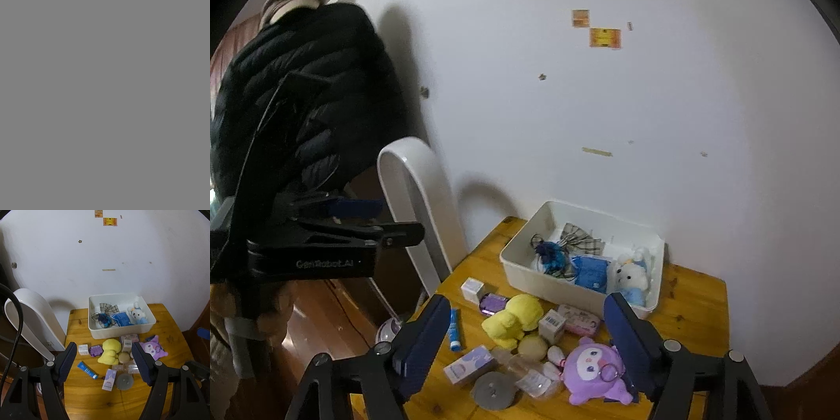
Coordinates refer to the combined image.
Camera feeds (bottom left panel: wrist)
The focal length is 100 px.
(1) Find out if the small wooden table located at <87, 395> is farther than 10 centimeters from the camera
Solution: Yes.
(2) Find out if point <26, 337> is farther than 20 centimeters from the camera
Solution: Yes.
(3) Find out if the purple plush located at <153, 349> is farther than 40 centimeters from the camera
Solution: No.
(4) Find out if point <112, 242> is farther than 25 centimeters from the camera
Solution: Yes.
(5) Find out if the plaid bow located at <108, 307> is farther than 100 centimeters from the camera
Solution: No.
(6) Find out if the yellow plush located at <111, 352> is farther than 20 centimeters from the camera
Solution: Yes.
